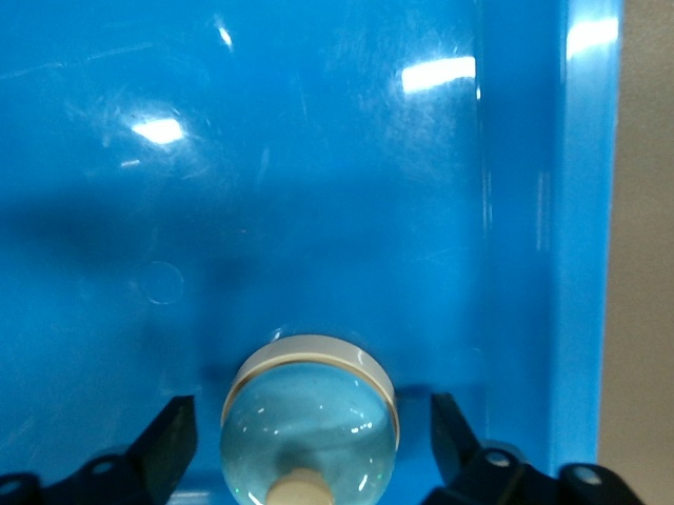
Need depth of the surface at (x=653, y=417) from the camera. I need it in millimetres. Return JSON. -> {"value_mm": 153}
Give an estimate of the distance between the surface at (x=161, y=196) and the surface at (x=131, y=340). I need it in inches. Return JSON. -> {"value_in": 2.2}
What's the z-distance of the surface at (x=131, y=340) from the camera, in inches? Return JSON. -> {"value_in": 5.9}
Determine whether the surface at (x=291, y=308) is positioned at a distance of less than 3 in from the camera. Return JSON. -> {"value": false}
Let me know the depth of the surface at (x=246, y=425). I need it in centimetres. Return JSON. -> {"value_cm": 12.4}
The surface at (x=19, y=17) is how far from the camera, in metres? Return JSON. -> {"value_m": 0.124}
